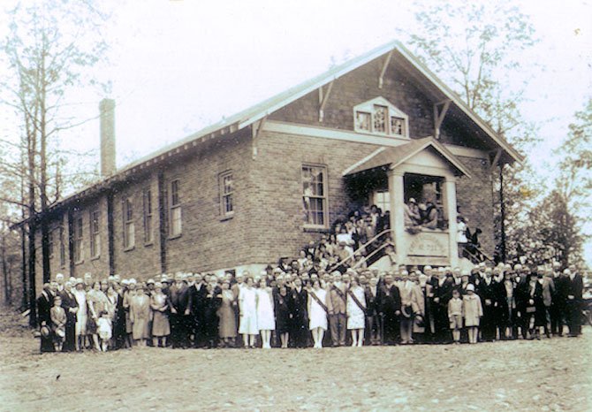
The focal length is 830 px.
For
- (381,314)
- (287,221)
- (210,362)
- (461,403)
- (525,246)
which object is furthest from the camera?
(525,246)

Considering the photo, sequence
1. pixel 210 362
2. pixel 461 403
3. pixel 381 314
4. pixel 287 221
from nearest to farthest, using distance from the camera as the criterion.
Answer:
pixel 461 403
pixel 210 362
pixel 381 314
pixel 287 221

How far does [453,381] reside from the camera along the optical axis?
11.9 meters

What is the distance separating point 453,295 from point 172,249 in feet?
34.4

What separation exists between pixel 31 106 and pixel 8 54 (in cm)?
159

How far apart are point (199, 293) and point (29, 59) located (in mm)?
8921

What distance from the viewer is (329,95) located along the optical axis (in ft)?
78.5

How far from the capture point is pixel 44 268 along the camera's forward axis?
24438mm

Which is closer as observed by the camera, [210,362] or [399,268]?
[210,362]

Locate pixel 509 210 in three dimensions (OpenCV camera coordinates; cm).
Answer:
(1042, 24, 4053)

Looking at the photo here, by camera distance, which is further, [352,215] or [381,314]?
[352,215]

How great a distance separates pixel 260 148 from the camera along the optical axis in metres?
22.2

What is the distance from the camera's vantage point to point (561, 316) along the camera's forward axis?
19.1m

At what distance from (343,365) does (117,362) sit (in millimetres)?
4174

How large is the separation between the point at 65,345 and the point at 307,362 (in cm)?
620

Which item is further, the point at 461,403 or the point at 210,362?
the point at 210,362

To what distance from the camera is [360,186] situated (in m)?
24.2

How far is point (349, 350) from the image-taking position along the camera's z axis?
16141 millimetres

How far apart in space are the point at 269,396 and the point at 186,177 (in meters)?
14.9

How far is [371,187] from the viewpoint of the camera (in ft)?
79.2

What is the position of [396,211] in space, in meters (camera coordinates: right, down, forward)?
(2.65, 0.15, 21.94)

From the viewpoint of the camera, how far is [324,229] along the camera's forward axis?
2311cm

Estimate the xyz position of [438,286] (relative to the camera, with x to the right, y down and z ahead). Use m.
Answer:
(3.21, 1.80, 18.69)
